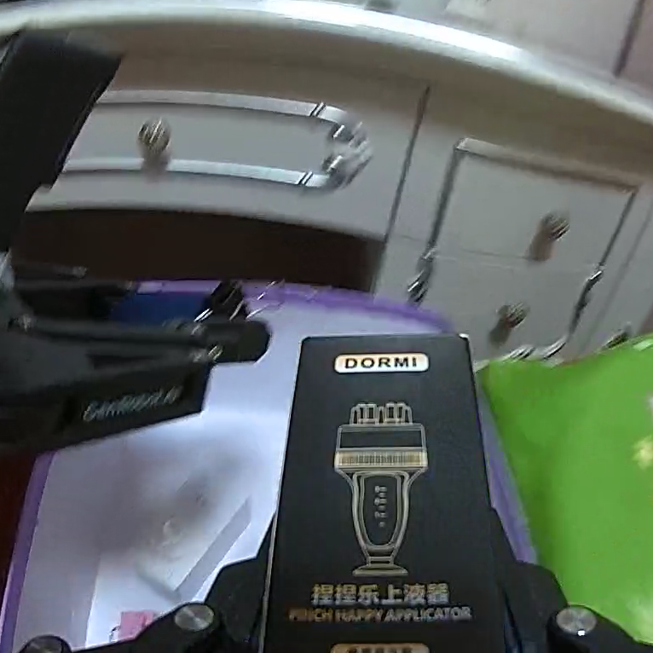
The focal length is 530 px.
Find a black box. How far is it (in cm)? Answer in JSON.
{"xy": [382, 634], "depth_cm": 7.8}
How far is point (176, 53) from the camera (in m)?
0.34
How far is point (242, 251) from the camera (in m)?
0.61
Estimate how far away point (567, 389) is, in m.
0.31
